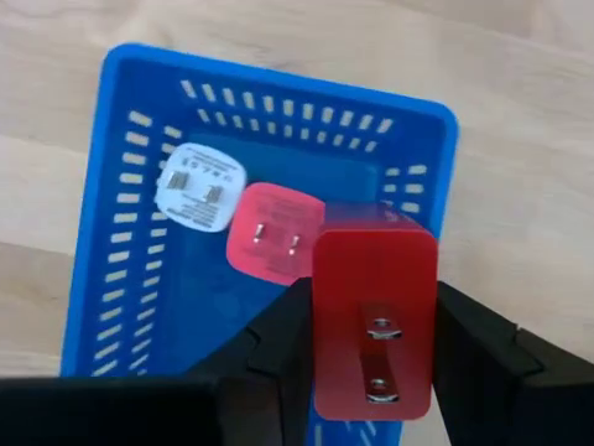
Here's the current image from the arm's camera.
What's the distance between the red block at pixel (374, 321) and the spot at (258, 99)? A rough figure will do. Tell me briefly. Around 9 centimeters, point to point.
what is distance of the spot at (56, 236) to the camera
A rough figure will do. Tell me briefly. 18 centimeters, roughly.
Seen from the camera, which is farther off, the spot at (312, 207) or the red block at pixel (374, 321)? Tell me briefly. The spot at (312, 207) is deeper.
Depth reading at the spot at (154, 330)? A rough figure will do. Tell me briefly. That's 18 centimeters.
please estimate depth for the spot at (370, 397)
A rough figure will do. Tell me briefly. 8 centimeters.
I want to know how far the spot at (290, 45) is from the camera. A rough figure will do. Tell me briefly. Its depth is about 18 centimeters.
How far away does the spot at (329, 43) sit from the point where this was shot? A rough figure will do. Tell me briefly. It's roughly 18 centimeters from the lens.
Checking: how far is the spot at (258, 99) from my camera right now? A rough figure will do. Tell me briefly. It's roughly 14 centimeters from the lens.
